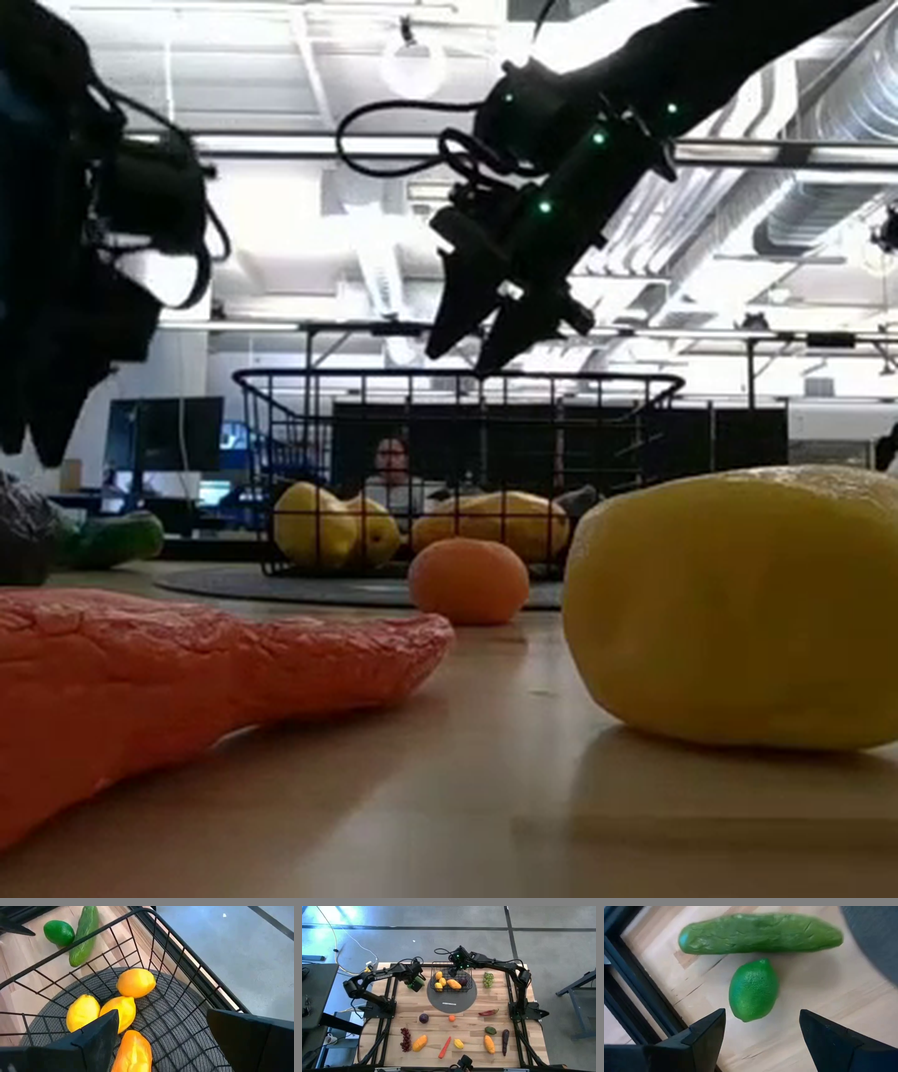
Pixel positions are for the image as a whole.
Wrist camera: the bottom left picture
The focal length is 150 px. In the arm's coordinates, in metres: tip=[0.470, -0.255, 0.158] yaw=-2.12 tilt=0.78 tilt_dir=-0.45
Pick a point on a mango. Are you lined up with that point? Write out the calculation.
Mango: pixel (133, 1051)
Where the gripper would land if lowered straight down: (165, 1037)
Error right in the image ≈ -0.043 m
Error up in the image ≈ -0.023 m
Image right, in the arm's axes = (cos(yaw), sin(yaw)) = (cos(-2.12), sin(-2.12)) = (-0.522, -0.853)
Image up, in the arm's axes = (-sin(yaw), cos(yaw)) = (0.853, -0.522)
Move = error right * image right + error up * image up = -0.043 * (-0.522, -0.853) + (-0.023) * (0.853, -0.522) = (0.003, 0.049) m
Target = tip + move = (0.470, -0.255) + (0.003, 0.049) = (0.473, -0.206) m
Length of the move = sqrt(0.003^2 + 0.049^2) = 0.049 m
Lined up (within 0.02 m)? 0.049 >= 0.02, so no
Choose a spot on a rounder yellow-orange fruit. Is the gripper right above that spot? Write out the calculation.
Rounder yellow-orange fruit: pixel (135, 982)
Where the gripper would land if lowered straight down: (165, 1037)
Error right in the image ≈ -0.045 m
Error up in the image ≈ 0.083 m
Image right, in the arm's axes = (cos(yaw), sin(yaw)) = (cos(-2.12), sin(-2.12)) = (-0.522, -0.853)
Image up, in the arm's axes = (-sin(yaw), cos(yaw)) = (0.853, -0.522)
Move = error right * image right + error up * image up = -0.045 * (-0.522, -0.853) + 0.083 * (0.853, -0.522) = (0.094, -0.005) m
Target = tip + move = (0.470, -0.255) + (0.094, -0.005) = (0.564, -0.260) m
Length of the move = sqrt(0.094^2 + (-0.005)^2) = 0.094 m
Lined up (within 0.02 m)? 0.094 >= 0.02, so no
